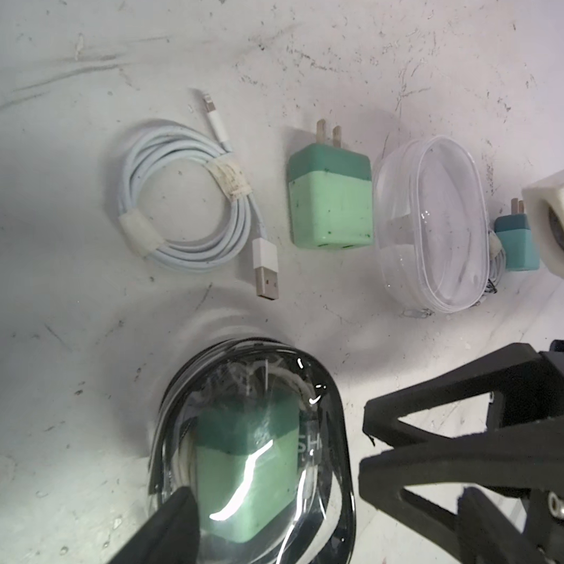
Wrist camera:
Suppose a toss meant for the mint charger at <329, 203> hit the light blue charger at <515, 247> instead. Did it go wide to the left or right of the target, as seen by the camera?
right

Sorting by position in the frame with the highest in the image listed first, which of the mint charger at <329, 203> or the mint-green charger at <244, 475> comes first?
the mint charger

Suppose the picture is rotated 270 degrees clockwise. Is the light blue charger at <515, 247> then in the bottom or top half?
top

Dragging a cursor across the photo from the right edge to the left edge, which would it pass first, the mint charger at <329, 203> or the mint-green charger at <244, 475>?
the mint charger

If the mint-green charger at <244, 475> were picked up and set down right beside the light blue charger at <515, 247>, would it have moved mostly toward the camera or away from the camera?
away from the camera

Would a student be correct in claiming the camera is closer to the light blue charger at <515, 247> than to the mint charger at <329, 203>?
no

